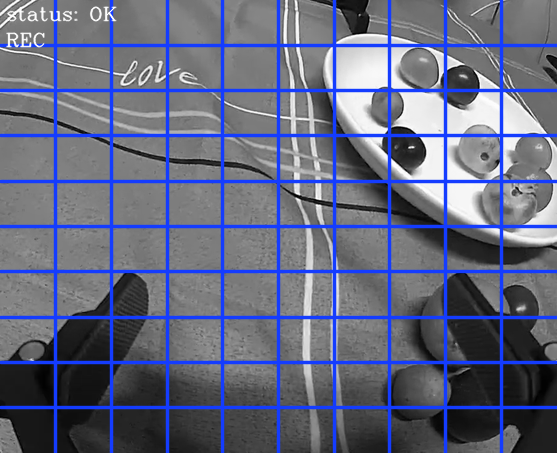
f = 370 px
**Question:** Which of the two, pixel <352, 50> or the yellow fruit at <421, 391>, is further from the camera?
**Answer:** pixel <352, 50>

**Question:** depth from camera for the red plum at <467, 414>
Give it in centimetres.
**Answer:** 13.1 centimetres

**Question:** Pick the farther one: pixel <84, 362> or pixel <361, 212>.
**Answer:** pixel <361, 212>

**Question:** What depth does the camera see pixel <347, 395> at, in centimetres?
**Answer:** 15.2 centimetres

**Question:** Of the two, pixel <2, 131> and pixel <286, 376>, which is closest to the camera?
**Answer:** pixel <286, 376>

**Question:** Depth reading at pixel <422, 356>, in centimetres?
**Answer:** 17.1 centimetres

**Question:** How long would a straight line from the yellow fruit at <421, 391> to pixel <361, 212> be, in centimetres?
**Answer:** 11.5 centimetres

